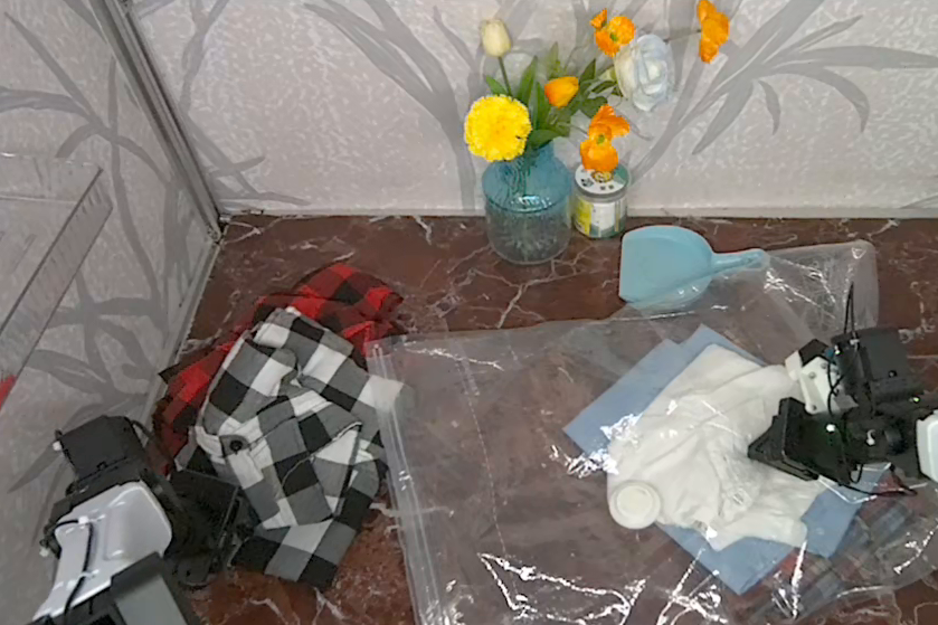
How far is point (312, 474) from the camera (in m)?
0.907
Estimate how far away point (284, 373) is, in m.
0.906
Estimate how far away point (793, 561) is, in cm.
85.7
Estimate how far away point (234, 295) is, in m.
1.143
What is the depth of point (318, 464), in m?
0.910
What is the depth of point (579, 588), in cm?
81.0
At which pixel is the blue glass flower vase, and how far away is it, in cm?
(527, 225), 110.9 cm
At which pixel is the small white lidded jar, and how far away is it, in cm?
(599, 212), 117.5 cm
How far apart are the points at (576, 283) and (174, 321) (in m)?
0.574
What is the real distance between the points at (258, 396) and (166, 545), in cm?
29.1
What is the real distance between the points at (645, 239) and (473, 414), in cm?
43.3
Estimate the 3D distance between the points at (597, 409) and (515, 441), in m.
0.151
